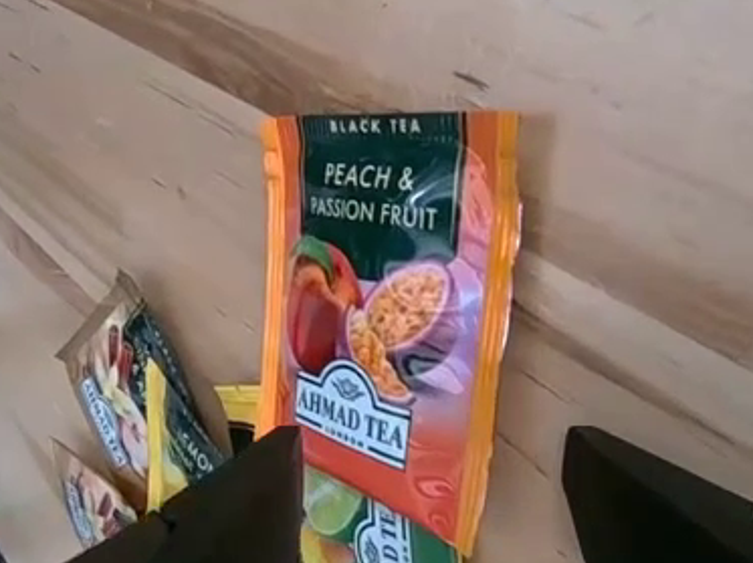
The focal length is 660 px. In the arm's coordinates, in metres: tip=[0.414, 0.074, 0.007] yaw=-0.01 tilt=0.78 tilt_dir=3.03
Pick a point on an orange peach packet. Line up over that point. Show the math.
Orange peach packet: pixel (384, 338)
Going straight down, the gripper lands at: (476, 433)
Offset right in the image ≈ -0.019 m
Offset up in the image ≈ 0.014 m
Image right, in the arm's axes = (cos(yaw), sin(yaw)) = (cos(-0.01), sin(-0.01)) = (1.000, -0.010)
Image up, in the arm's axes = (-sin(yaw), cos(yaw)) = (0.010, 1.000)
Move = offset right × image right + offset up × image up = -0.019 × (1.000, -0.010) + 0.014 × (0.010, 1.000) = (-0.019, 0.014) m
Goal = tip + move = (0.414, 0.074) + (-0.019, 0.014) = (0.395, 0.088) m
Length of the move = √((-0.019)² + 0.014²) = 0.024 m
Already lined up (within 0.02 m)? 0.024 ≥ 0.02, so no
